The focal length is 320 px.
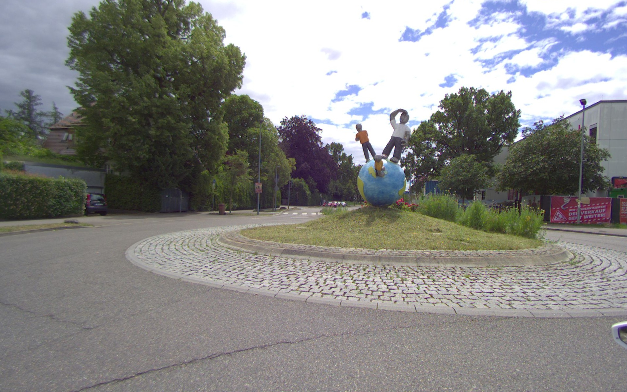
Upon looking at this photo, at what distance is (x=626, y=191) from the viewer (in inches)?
935

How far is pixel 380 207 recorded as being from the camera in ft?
39.0

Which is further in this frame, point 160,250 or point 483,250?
point 160,250

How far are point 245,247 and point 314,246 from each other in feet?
6.29

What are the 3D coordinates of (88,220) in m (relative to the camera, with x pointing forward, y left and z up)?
(17.04, 12.07, -1.13)

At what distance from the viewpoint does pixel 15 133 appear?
34319 millimetres

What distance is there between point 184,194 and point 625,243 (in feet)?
97.0

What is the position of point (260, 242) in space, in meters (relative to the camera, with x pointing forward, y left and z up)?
(8.36, 1.45, -1.11)

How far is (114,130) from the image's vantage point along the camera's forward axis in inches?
909

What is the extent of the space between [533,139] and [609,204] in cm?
658

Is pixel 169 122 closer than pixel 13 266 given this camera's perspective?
No

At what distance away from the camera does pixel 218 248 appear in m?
8.53

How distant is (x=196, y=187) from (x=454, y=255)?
88.7 ft

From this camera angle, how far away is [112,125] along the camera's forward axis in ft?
74.9

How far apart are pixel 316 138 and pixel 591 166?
60.3 metres

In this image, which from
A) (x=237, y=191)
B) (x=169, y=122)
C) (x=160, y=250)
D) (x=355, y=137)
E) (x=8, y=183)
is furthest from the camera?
(x=237, y=191)

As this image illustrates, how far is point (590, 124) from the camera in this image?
1139 inches

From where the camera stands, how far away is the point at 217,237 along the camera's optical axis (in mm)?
10291

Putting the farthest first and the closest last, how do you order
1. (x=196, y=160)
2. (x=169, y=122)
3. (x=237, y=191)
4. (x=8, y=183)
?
(x=237, y=191), (x=196, y=160), (x=169, y=122), (x=8, y=183)

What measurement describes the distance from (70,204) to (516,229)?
73.8 ft

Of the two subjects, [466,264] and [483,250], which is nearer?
[466,264]

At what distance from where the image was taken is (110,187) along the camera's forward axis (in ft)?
86.5

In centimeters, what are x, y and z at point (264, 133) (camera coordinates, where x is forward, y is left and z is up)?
(4526, 732, 875)
